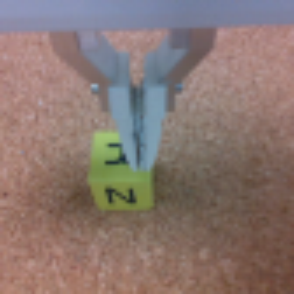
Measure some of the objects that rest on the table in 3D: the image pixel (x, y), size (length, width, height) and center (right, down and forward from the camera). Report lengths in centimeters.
yellow letter cube: [113, 183], [3.6, 3.3, 3.6], [-1.3, 1.6, 22.0] cm

